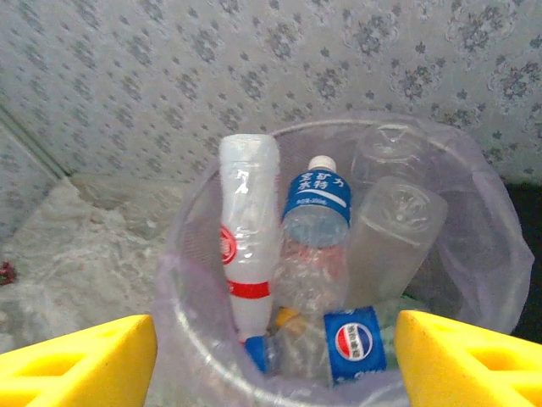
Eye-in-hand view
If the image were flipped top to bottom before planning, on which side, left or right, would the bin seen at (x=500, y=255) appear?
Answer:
right
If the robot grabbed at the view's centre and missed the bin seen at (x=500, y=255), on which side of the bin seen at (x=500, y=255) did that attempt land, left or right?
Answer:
left
